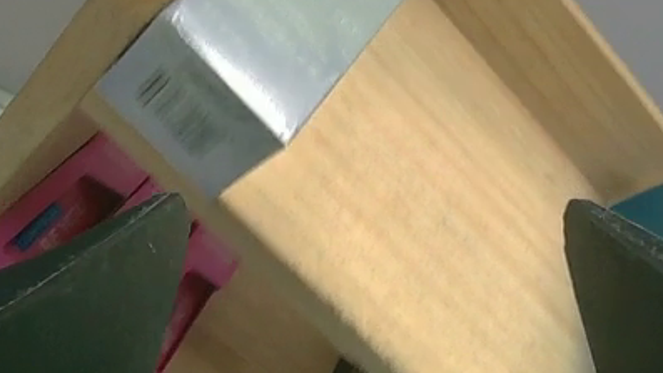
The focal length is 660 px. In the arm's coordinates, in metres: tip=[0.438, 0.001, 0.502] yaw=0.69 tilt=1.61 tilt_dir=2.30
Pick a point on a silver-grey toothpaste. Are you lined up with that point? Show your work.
Silver-grey toothpaste: pixel (274, 9)
Spot straight below the gripper: (243, 290)
Offset right in the picture ≈ -0.030 m, ignoring height (the point only appears right of the landing spot because of the viewpoint)
Offset up in the picture ≈ 0.057 m
Picture right, in the arm's axes = (cos(yaw), sin(yaw)) = (cos(0.69), sin(0.69)) = (0.771, 0.637)
Picture up, in the arm's axes = (-sin(yaw), cos(yaw)) = (-0.637, 0.771)
Move = offset right * picture right + offset up * picture up = -0.030 * (0.771, 0.637) + 0.057 * (-0.637, 0.771) = (-0.059, 0.025) m
New position = tip + move = (0.438, 0.001) + (-0.059, 0.025) = (0.379, 0.026) m
Distance to move = sqrt((-0.059)^2 + 0.025^2) = 0.064 m
Lined up (within 0.02 m)? 0.064 >= 0.02, so no
